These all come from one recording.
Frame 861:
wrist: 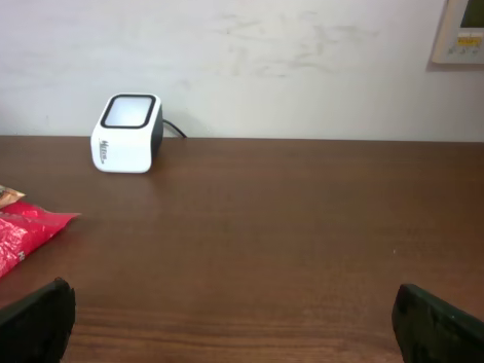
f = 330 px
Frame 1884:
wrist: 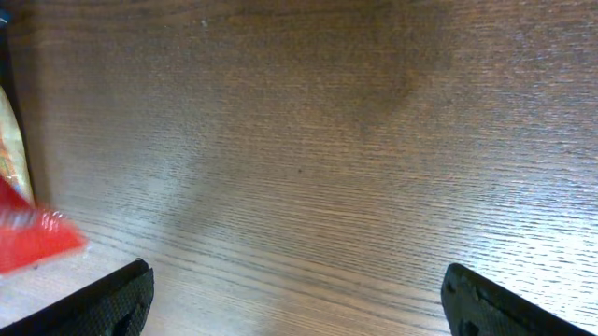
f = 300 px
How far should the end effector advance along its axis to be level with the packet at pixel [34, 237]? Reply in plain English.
The packet at pixel [34, 237] is 0.9 in ahead.
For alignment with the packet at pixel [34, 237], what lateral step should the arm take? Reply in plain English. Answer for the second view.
Looks like 4.1 in to the left.
